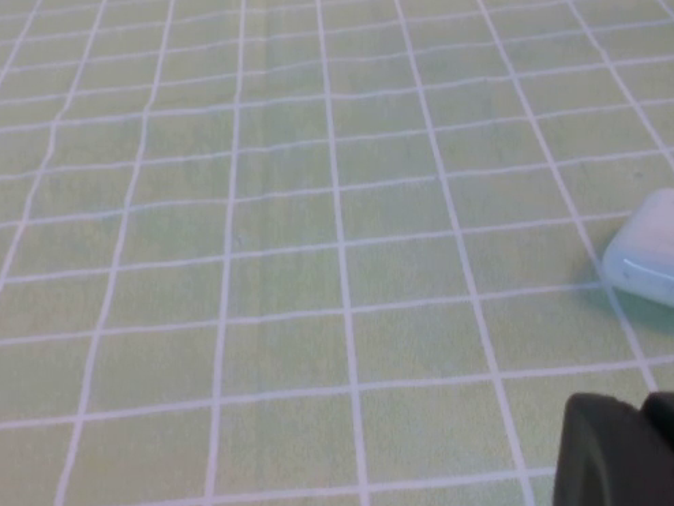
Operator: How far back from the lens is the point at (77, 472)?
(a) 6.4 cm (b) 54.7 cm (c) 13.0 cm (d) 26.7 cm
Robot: (d) 26.7 cm
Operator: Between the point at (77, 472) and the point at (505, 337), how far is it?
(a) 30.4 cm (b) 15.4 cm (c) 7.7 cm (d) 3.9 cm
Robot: (b) 15.4 cm
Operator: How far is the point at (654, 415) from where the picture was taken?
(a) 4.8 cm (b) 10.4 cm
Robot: (b) 10.4 cm
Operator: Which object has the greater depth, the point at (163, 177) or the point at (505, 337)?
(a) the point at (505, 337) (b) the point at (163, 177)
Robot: (b) the point at (163, 177)
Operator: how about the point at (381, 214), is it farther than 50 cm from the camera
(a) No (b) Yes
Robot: (a) No
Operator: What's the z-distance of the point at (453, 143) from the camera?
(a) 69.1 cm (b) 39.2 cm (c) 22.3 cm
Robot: (b) 39.2 cm
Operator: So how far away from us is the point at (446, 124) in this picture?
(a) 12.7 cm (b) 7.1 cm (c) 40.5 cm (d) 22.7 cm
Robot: (c) 40.5 cm
